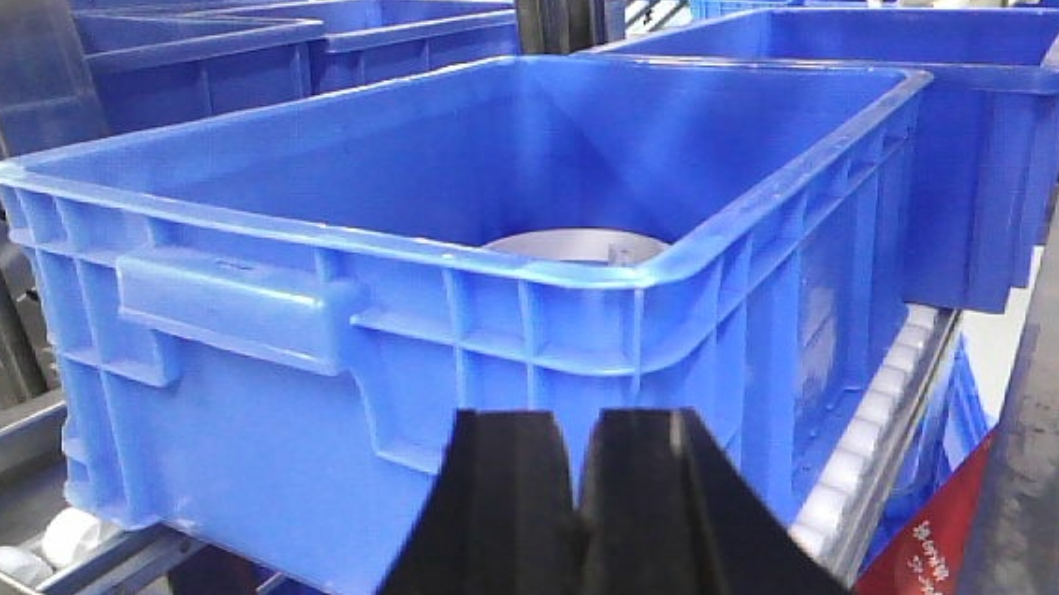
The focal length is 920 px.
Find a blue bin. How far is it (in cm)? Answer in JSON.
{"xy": [539, 182], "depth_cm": 73.4}
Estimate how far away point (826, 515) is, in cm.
43.7
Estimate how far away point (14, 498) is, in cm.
49.8
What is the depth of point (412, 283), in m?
0.287
